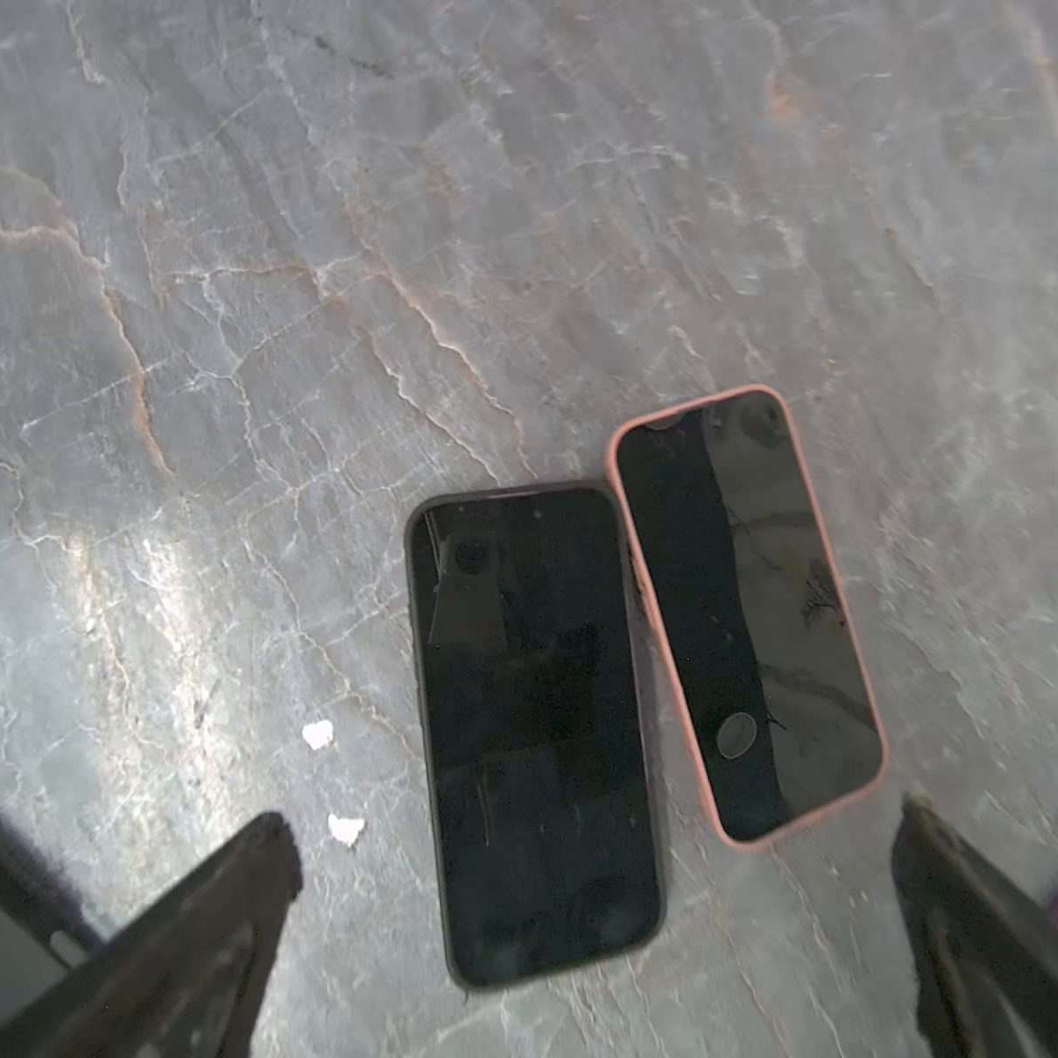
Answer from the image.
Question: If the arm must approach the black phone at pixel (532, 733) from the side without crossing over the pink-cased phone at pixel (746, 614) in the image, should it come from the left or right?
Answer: left

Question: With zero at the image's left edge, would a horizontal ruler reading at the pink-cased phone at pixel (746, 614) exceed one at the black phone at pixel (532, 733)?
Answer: yes

